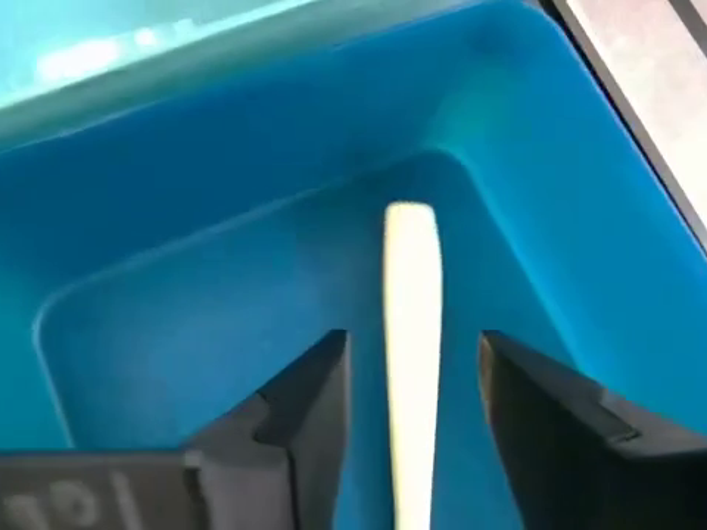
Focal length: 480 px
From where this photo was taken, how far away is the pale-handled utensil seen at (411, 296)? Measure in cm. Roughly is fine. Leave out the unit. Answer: 14
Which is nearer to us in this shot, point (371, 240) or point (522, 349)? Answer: point (522, 349)
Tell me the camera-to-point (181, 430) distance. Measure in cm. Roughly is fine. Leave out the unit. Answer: 15
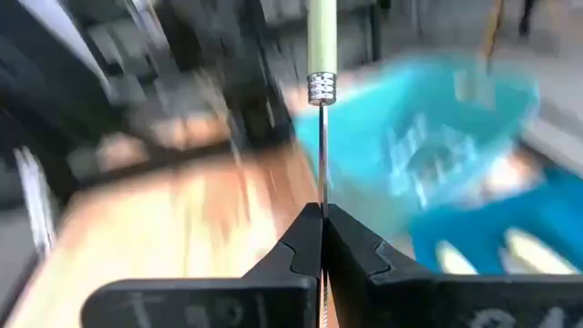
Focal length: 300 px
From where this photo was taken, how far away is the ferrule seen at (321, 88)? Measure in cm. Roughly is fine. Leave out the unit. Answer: 10
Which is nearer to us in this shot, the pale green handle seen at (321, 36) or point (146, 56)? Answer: pale green handle seen at (321, 36)
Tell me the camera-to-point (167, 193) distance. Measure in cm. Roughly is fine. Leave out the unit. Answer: 51
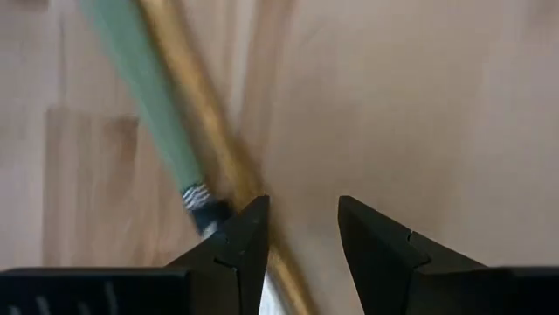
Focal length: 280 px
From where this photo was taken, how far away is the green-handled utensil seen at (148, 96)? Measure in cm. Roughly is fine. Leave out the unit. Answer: 12
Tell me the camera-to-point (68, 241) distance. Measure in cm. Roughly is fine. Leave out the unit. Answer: 13
